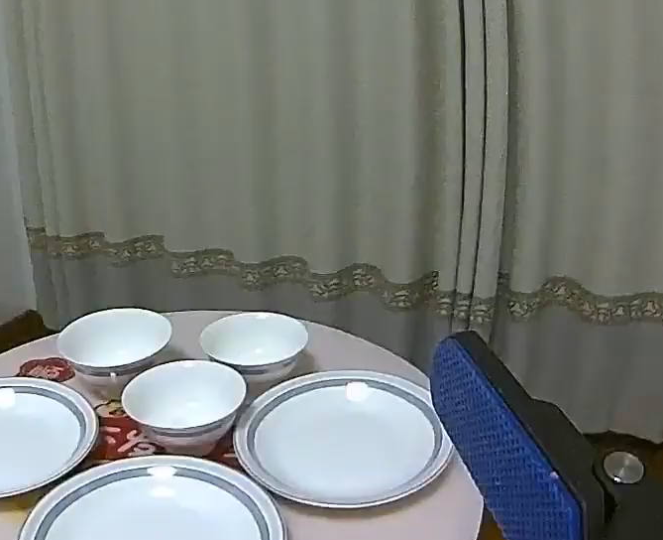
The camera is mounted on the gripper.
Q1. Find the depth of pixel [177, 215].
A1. 170.6 centimeters

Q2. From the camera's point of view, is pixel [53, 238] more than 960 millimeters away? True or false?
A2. true

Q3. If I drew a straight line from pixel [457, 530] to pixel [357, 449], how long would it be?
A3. 13.6 centimeters

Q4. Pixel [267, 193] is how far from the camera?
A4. 158.4 centimeters

